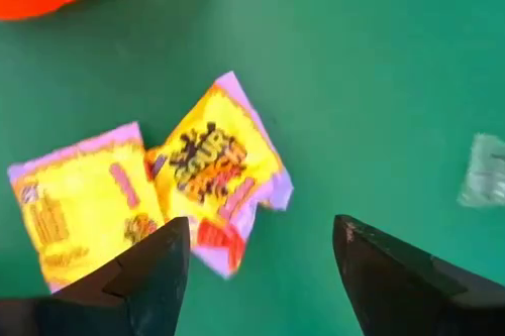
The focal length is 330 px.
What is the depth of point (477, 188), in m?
0.180
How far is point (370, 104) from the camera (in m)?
0.175
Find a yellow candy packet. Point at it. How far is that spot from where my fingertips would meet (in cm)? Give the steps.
Where the fingertips would meet: pixel (259, 236), depth ≈ 10.9 cm
Yellow candy packet: pixel (84, 191), depth ≈ 17.1 cm
Ahead = object depth − fingertip depth = 17.1 − 10.9 = 6.2 cm
Right of the fingertips ≈ -8.5 cm
Down from the fingertips ≈ -1.3 cm
Total distance = √(ahead² + right² + down²) = √(6.2² + (-8.5)² + (-1.3)²) = 10.6 cm
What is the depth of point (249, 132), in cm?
16.7
